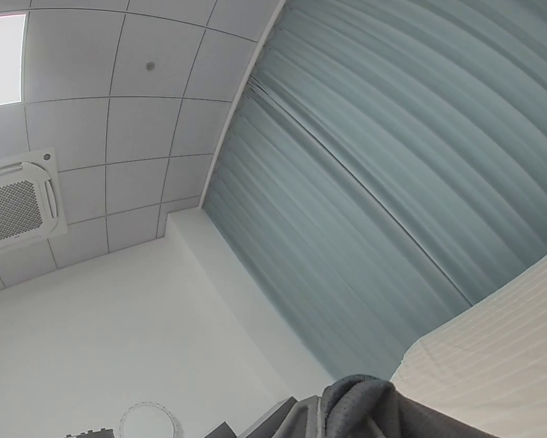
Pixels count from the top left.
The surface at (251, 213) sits 274.9 centimeters from the camera.
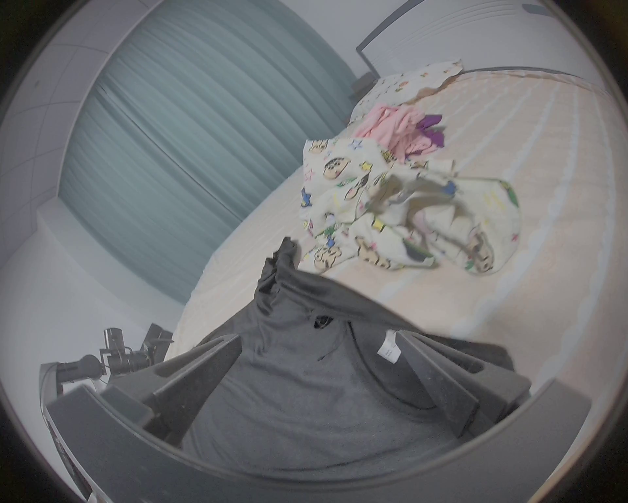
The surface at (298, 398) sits 15.0 centimeters from the camera.
